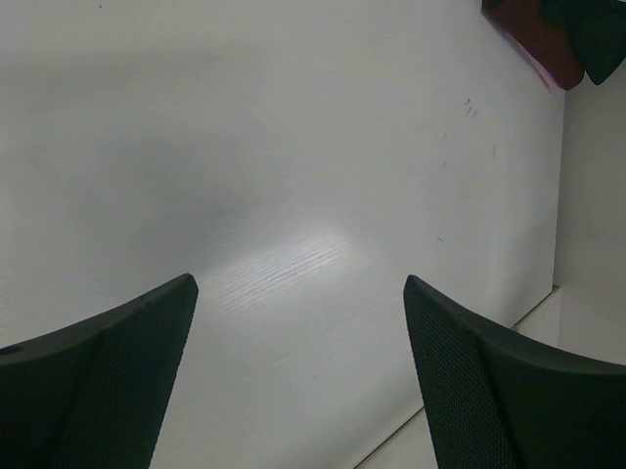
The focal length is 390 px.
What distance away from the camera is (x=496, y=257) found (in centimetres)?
60.8

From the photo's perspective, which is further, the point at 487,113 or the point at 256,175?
the point at 487,113

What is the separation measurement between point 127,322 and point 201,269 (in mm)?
215

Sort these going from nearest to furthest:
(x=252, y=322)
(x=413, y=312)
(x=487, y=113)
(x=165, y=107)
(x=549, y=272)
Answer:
(x=413, y=312)
(x=165, y=107)
(x=252, y=322)
(x=487, y=113)
(x=549, y=272)

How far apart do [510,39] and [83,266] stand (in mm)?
576

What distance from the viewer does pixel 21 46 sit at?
216 mm

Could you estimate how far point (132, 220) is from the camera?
10.60 inches

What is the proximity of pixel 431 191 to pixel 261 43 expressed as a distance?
10.69 inches

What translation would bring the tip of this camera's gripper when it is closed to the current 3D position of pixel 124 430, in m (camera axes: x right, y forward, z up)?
(-0.041, -0.054, -0.032)

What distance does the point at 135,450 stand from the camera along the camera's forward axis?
0.101 m

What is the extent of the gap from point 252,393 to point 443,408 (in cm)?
29.1

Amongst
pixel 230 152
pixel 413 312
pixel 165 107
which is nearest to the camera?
pixel 413 312

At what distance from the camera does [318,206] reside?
36.9cm

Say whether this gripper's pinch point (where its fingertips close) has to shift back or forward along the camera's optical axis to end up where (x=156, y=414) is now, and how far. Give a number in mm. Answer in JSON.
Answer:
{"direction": "back", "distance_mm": 35}

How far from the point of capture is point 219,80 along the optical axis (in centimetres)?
28.8

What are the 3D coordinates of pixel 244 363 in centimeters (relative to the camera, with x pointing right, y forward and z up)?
(-6.3, 34.9, -11.5)

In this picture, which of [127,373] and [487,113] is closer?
[127,373]

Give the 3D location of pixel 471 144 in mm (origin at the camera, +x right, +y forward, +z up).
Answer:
(211, 508, 125)

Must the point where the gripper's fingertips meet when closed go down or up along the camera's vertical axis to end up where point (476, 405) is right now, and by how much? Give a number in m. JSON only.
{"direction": "down", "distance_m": 0.020}

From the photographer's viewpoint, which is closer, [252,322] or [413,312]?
[413,312]

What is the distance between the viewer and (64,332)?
90 millimetres

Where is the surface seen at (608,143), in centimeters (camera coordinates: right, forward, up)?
(50.2, 64.5, 16.1)

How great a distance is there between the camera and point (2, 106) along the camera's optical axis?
0.709ft

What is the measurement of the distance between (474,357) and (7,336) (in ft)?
0.903

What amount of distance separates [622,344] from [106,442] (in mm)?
940

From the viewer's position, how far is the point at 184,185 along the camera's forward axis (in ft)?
0.940

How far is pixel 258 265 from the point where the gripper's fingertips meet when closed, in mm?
195
